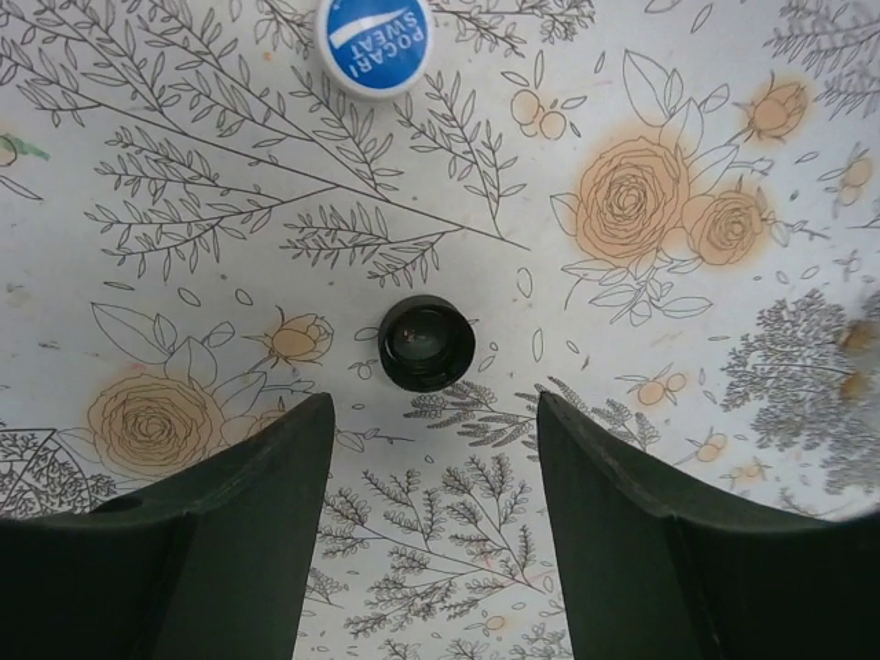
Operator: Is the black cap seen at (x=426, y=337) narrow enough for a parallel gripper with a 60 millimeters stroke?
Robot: yes
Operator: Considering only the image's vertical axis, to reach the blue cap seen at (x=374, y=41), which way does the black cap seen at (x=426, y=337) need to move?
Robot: up
